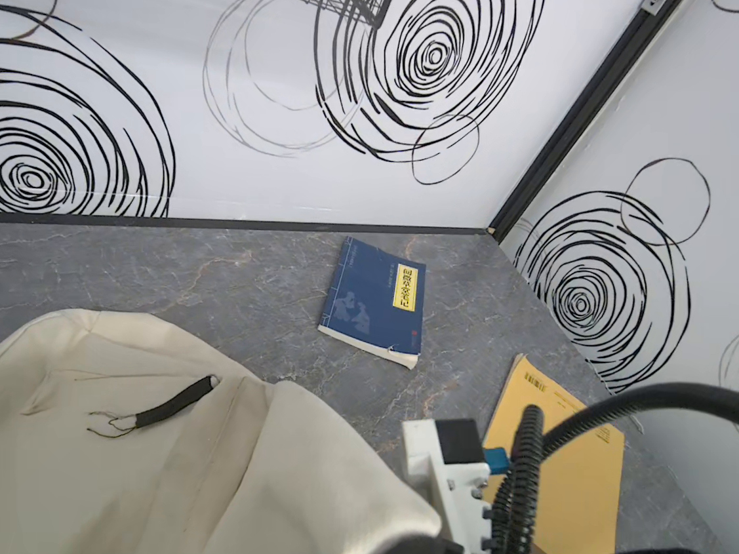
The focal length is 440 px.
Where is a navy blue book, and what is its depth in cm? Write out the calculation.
Pixel: (372, 313)
Edges: (331, 283), (422, 318)
Size in pixels = √((422 − 331)² + (318 − 283)²) = 97 px
Physical size ≈ 12.9 cm
Distance = focal length × physical size ÷ size in pixels = 440 × 12.9 ÷ 97 = 58.5 cm
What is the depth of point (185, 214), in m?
0.604
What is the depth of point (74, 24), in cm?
41.8
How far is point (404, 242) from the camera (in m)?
0.721
